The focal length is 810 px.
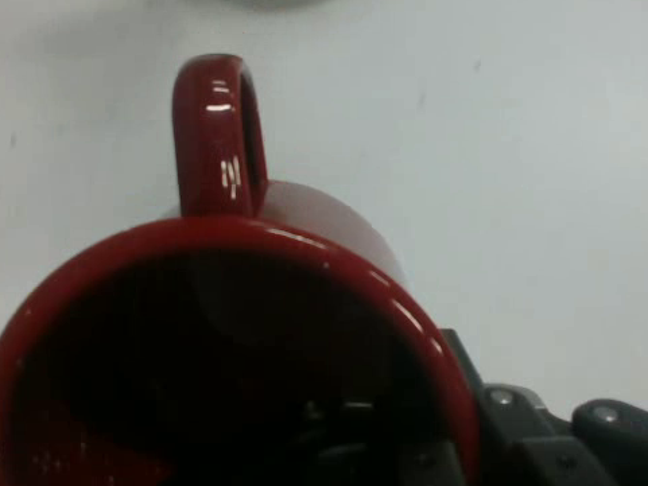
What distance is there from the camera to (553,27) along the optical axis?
17.72 inches

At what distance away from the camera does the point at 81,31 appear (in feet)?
1.580

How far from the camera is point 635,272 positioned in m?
0.413

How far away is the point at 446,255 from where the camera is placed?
42.6 centimetres

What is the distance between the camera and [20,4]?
0.489m

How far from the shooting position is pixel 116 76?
1.547ft

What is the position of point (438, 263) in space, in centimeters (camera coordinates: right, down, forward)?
(5.9, 1.0, 42.6)

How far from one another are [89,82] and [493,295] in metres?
0.260

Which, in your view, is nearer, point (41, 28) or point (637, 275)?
point (637, 275)

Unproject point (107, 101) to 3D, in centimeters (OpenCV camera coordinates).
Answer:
(-12.6, -8.2, 46.8)

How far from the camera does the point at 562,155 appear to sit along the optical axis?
432mm

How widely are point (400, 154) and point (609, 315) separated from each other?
0.133 m

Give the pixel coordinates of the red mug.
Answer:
[218,403]

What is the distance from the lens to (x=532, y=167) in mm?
432

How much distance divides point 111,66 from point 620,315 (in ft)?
1.017

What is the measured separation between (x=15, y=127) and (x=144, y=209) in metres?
0.097
